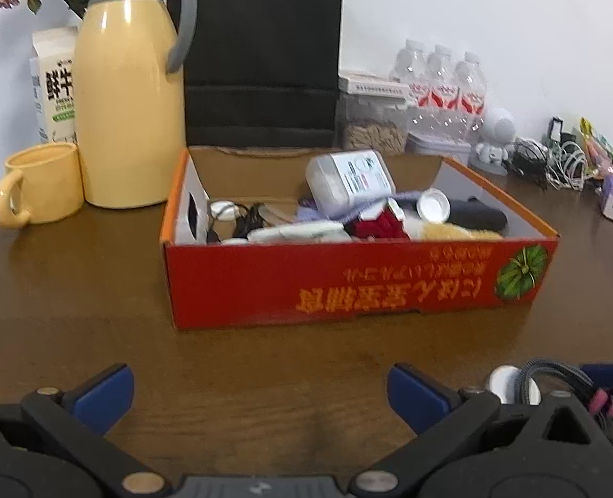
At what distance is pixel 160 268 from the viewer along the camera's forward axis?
0.34 metres

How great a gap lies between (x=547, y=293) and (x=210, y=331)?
33.2 centimetres

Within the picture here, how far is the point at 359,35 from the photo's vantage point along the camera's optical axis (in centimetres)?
62.9

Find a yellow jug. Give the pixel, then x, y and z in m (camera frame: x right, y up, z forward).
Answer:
(128, 88), at (-0.187, 0.177, 0.376)

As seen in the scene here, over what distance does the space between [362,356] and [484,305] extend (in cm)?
13.2

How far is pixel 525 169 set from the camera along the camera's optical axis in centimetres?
73.3

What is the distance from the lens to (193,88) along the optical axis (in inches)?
20.68

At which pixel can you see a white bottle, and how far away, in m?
[350, 176], 0.417 m

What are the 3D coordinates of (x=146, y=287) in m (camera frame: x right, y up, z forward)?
(-0.132, -0.031, 0.310)

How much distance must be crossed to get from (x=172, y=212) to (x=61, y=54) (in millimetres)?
343

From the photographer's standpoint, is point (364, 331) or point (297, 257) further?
point (364, 331)

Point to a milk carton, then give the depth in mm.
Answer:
[53,88], 415 mm

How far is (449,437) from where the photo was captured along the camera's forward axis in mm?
73

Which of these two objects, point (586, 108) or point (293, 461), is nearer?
point (293, 461)

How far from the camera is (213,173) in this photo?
0.44 meters

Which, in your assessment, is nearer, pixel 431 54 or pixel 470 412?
pixel 470 412

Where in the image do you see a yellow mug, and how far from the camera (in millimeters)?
[37,187], 372 millimeters

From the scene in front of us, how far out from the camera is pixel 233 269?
0.810 ft

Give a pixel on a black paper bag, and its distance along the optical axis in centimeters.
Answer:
[264,51], 52.0 centimeters

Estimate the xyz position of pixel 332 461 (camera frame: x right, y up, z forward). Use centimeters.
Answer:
(1.6, -11.2, 19.0)

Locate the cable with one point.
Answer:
[523,385]

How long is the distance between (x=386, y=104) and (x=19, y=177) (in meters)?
0.50

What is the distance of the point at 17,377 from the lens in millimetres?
205
